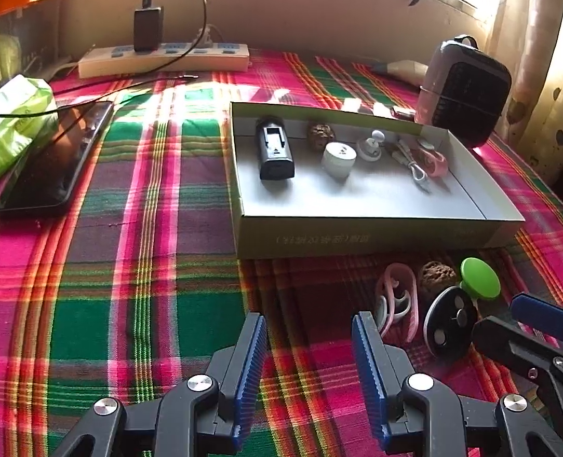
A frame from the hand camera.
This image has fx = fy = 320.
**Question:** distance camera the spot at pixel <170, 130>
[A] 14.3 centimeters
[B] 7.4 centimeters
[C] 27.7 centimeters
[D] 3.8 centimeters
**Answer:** C

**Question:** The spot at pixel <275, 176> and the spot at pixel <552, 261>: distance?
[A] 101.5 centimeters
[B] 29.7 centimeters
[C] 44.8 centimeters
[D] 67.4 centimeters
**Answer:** B

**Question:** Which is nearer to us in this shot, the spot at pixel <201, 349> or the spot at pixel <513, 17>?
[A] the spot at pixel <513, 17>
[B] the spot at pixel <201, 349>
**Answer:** B

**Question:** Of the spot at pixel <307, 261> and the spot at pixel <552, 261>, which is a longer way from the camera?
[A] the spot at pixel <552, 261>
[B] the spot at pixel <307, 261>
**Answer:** A

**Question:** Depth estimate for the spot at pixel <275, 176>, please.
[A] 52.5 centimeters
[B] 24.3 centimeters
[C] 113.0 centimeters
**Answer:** B

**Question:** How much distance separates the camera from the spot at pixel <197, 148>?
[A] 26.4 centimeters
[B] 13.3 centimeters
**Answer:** A

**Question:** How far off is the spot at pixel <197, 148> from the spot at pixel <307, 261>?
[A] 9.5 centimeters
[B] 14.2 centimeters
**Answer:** B

